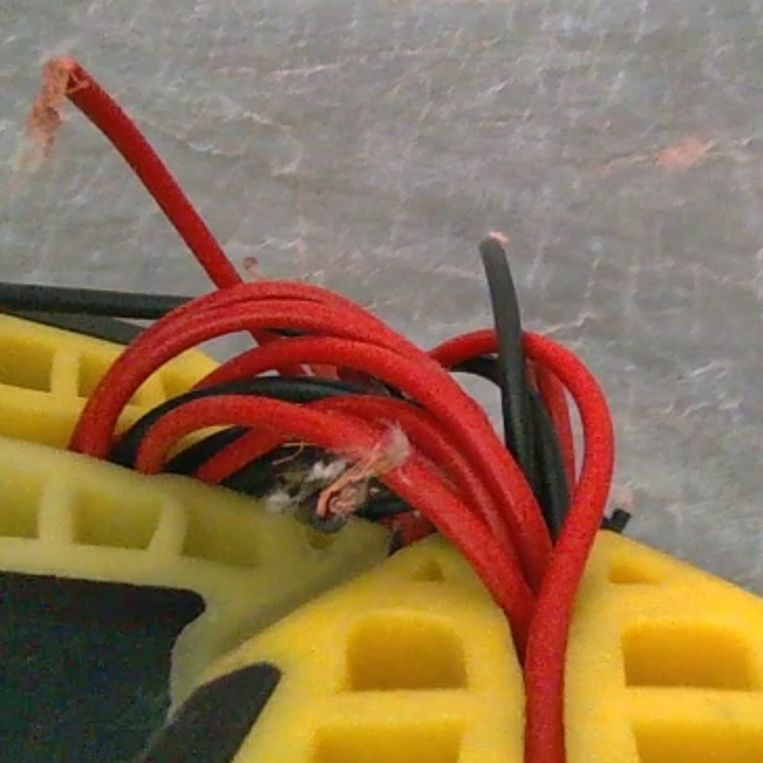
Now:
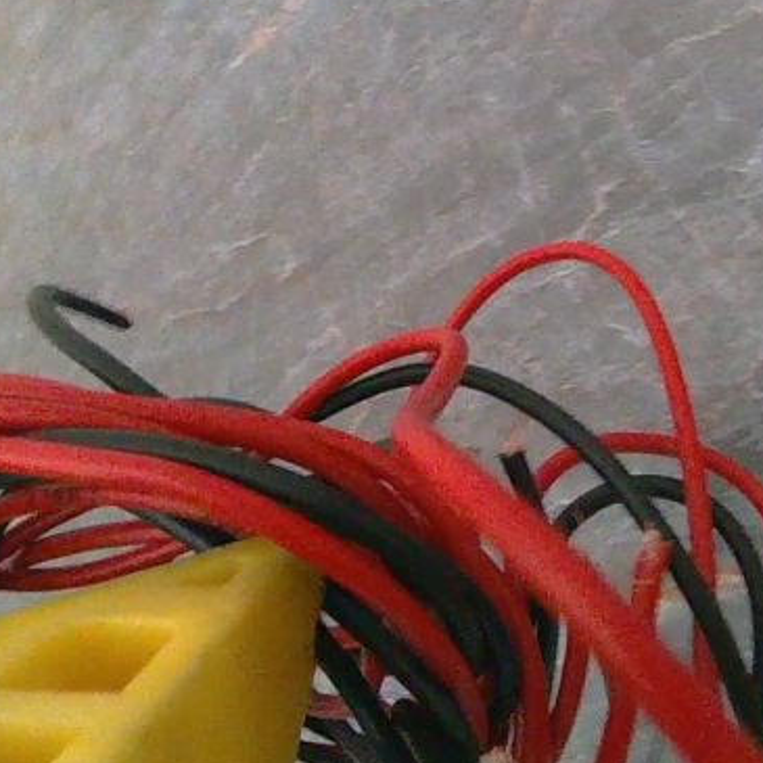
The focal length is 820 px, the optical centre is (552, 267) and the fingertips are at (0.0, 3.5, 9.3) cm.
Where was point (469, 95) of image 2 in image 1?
[532, 176]
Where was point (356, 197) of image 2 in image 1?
[389, 168]
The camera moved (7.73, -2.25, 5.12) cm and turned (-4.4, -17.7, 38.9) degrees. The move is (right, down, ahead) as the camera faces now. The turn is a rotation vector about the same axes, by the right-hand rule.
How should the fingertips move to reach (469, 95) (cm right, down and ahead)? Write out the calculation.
Match in image 1: (532, 176)
Lens distortion: small
Without the rotation = (532, 176) rotated by (4.4, 17.7, -38.9) degrees = (695, 61)
Parallax in x = 695 - 469 = 226 px
Pixels from centre = 695 - 552 = 143 px
Depth = (focal length * move right - pixels from centre * move ahead) / parallax = (820 * 7.73 - 143 * 5.12) / 226 = (6338.6 - 732.16) / 226 = 5606.44 / 226 = 24.8 cm
Right of the camera = (x - centre x) * depth / focal length = (469 - 552) * 24.8 / 820 = -2.5 cm
Down from the camera = (y - centre y) * depth / focal length = (95 - 267) * 24.8 / 820 = -5.2 cm
Offset = (right, down, depth) - fingertips = (-2.5, -5.2, 24.8) - (0.0, 3.5, 9.3) = (-2.5, -8.7, 15.5) cm
Between the fingers? no
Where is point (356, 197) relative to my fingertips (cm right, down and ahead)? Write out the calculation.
Match in image 1: (389, 168)
Lens distortion: small
Without the rotation = (389, 168) rotated by (4.4, 17.7, -38.9) degrees = (579, 151)
Parallax in x = 579 - 356 = 223 px
Pixels from centre = 579 - 552 = 27 px
Depth = (focal length * move right - pixels from centre * move ahead) / parallax = (820 * 7.73 - 27 * 5.12) / 223 = (6338.6 - 138.24) / 223 = 6200.36 / 223 = 27.8 cm
Right of the camera = (x - centre x) * depth / focal length = (356 - 552) * 27.8 / 820 = -6.6 cm
Down from the camera = (y - centre y) * depth / focal length = (197 - 267) * 27.8 / 820 = -2.4 cm
Offset = (right, down, depth) - fingertips = (-6.6, -2.4, 27.8) - (0.0, 3.5, 9.3) = (-6.6, -5.9, 18.5) cm
Between the fingers? no
